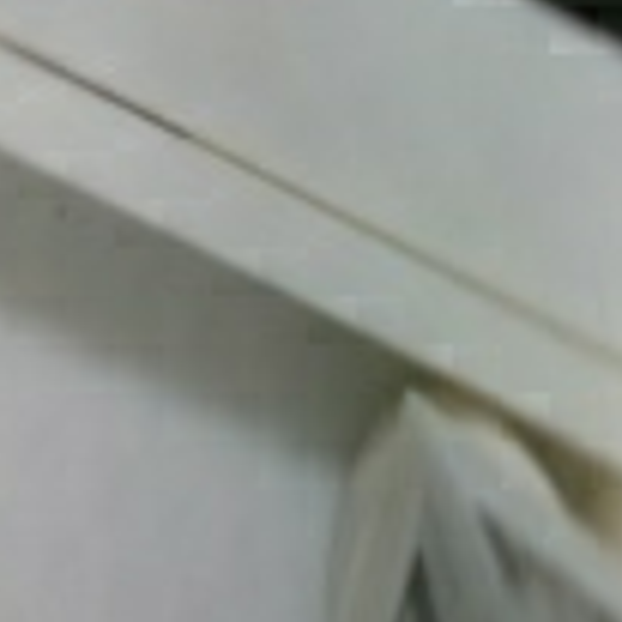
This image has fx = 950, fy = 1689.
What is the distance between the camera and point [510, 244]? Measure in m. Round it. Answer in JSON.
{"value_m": 0.11}

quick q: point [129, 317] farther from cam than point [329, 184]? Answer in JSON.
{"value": true}

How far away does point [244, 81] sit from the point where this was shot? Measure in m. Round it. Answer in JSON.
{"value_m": 0.11}

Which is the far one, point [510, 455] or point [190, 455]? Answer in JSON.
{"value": "point [190, 455]"}

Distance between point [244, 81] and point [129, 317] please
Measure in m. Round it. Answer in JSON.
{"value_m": 0.04}

